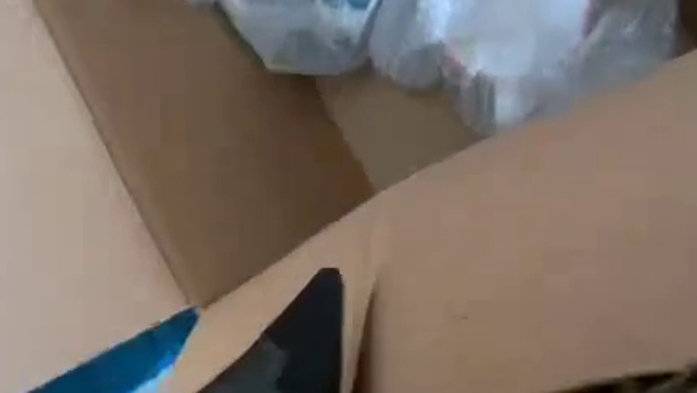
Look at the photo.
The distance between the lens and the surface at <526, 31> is 11.9 inches.
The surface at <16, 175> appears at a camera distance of 8.4 inches.
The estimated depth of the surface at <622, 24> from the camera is 12.1 inches.
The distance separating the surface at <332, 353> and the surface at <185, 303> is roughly 6.5 inches.
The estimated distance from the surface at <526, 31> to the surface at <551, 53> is 0.8 inches.
